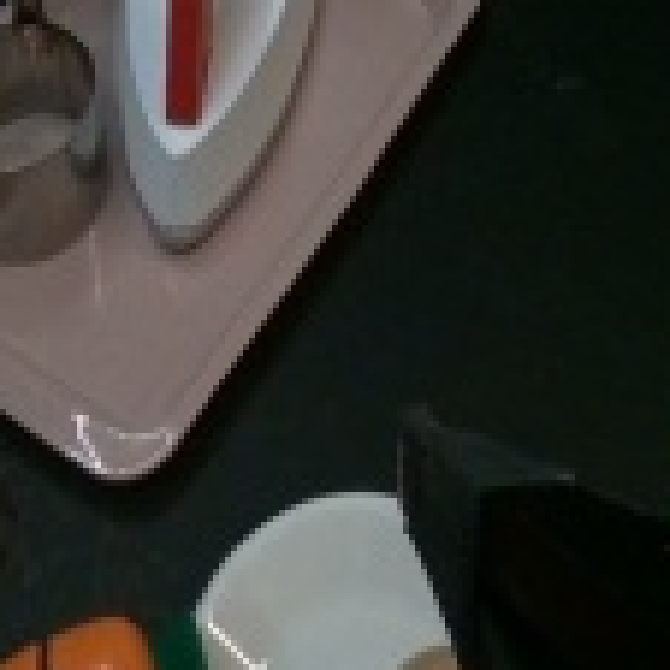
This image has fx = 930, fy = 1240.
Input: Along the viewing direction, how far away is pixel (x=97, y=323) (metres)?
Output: 0.318m
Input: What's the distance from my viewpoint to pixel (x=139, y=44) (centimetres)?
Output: 33.9cm
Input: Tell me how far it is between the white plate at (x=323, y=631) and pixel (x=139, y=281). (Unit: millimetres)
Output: 118mm
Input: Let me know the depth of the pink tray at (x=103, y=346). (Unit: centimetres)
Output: 31.3cm
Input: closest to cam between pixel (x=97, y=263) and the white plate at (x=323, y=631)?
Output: the white plate at (x=323, y=631)
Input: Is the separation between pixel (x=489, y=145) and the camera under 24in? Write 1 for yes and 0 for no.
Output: 1
